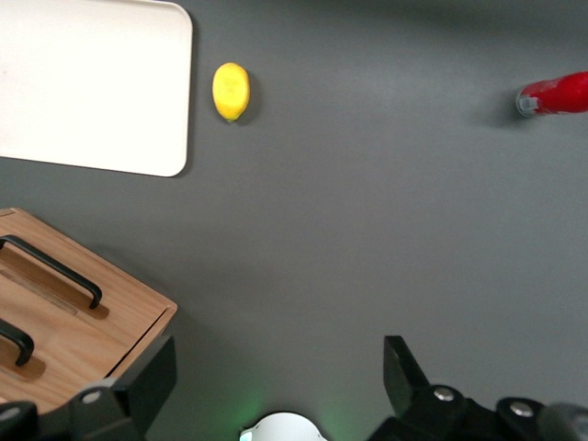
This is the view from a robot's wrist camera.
Question: Range to the lemon at x=231, y=92? (in centimeters) Spell it out.
Answer: fifty-four centimetres

Question: In this picture, how far from the camera is the tray at x=92, y=82? (in centimeters) Spell it out.
Answer: fifty-eight centimetres

Question: What distance separates pixel x=525, y=126 from the camera? (in centimeters) Spell it out.
Answer: fifty-eight centimetres

Question: Pixel x=11, y=316 or pixel x=44, y=78: which one is nearer the camera?
Answer: pixel x=11, y=316

Question: How far away does pixel x=509, y=145 sit from the point where this was shot? (in centimeters) Spell it out.
Answer: fifty-nine centimetres

Question: What's the depth of pixel x=343, y=169 in this frame? (in centimeters) Spell it out.
Answer: sixty centimetres

